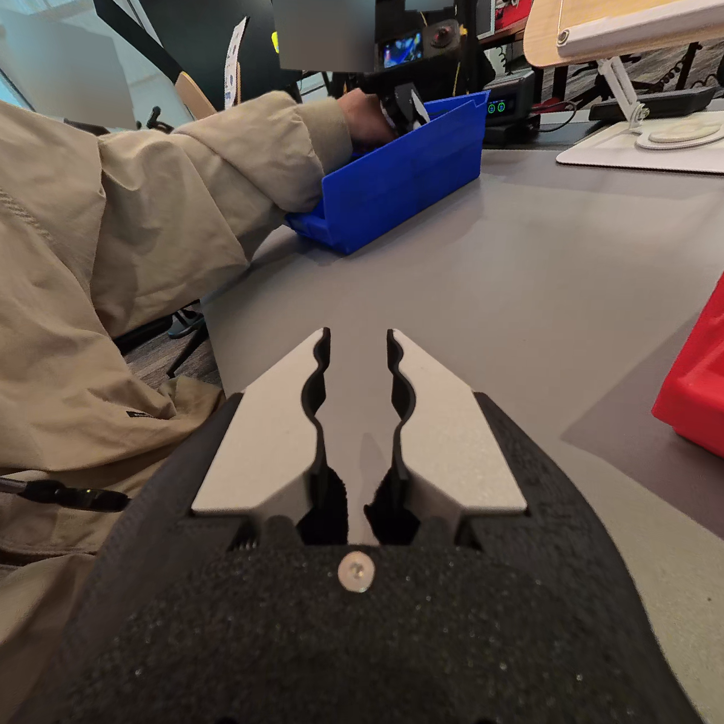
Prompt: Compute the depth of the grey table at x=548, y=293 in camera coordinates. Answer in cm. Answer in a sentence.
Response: The grey table at x=548, y=293 sits about 25.9 cm away.

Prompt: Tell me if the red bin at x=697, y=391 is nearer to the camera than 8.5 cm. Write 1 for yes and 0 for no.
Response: 0

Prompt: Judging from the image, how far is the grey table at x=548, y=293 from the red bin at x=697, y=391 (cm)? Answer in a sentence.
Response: They're about 15.6 cm apart.

